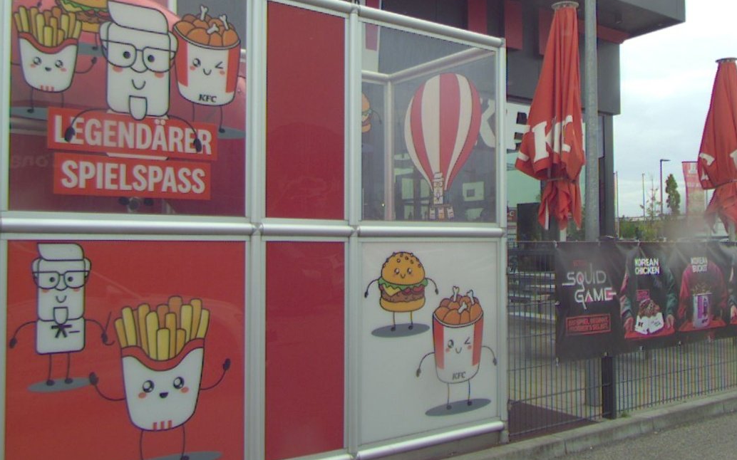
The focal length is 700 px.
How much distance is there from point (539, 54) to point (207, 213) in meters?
6.54

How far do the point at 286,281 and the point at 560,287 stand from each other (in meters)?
2.12

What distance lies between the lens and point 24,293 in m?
2.92

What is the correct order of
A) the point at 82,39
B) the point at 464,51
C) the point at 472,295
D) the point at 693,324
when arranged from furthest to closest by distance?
1. the point at 693,324
2. the point at 464,51
3. the point at 472,295
4. the point at 82,39

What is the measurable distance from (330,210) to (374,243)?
1.16 feet

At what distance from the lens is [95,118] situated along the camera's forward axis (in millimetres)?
3121

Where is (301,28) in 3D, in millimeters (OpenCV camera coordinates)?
(-358, -1045, 3746)

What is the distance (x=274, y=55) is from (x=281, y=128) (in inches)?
14.5

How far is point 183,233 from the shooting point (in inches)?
131

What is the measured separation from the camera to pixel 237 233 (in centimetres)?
349

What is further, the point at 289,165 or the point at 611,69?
the point at 611,69

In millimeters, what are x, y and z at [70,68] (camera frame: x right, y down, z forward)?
(-1495, -777, 3474)

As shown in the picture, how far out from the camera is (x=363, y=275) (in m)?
3.99

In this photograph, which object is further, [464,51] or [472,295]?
[464,51]

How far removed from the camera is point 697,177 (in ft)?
38.9

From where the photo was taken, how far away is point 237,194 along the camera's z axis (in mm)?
3527

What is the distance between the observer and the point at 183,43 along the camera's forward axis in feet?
11.1

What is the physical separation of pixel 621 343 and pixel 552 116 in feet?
13.5

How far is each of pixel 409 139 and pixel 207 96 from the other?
7.11 feet

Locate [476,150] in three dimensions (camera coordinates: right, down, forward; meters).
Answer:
(0.70, -0.50, 4.56)

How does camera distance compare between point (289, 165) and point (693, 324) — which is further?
point (693, 324)

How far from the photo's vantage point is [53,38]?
9.89 feet

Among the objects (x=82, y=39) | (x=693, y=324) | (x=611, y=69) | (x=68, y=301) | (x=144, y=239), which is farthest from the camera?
(x=611, y=69)
